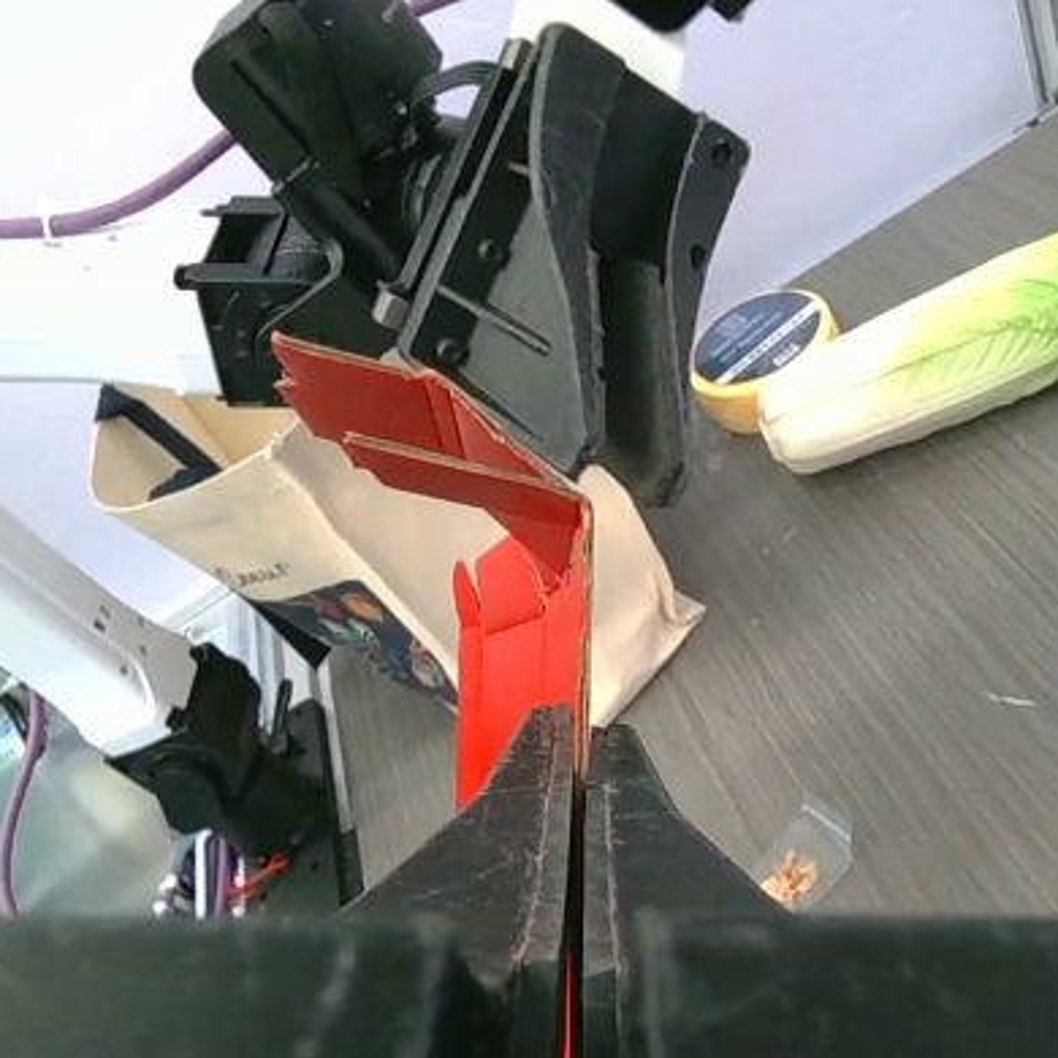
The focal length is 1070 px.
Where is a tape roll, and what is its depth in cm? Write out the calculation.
Pixel: (769, 332)
Edges: (707, 410), (804, 293)
Span in pixels = sqrt((804 - 707)^2 + (410 - 293)^2) = 152 px
Actual span ≈ 11.0 cm
Distance = focal length * actual span / span in pixels = 1070 * 11.0 / 152 = 77.4 cm
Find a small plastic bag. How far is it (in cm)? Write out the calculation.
Pixel: (804, 864)
Edges: (781, 836), (835, 881)
Span in pixels = sqrt((835 - 781)^2 + (881 - 836)^2) = 70 px
Actual span ≈ 3.5 cm
Distance = focal length * actual span / span in pixels = 1070 * 3.5 / 70 = 53.5 cm
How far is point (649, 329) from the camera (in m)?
0.291
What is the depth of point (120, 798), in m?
0.822
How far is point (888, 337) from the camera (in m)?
0.620
